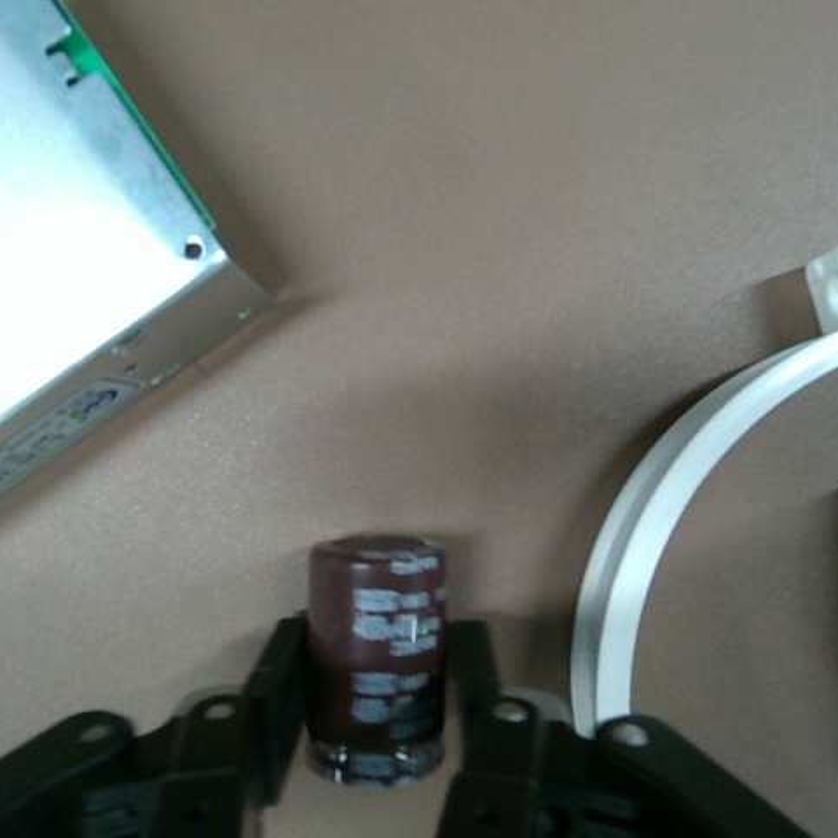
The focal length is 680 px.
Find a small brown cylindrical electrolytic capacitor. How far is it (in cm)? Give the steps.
Position in the image: (376, 585)
Edge pixels: (310, 659), (444, 660)
Size in the image = sqrt((444 - 310)^2 + (660 - 659)^2) = 134 px
Actual size: about 2.8 cm
Distance = focal length * actual size / size in the image = 680 * 2.8 / 134 = 14.2 cm
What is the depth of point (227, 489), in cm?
16.4
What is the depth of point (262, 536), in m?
0.164
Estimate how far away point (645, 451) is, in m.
0.163
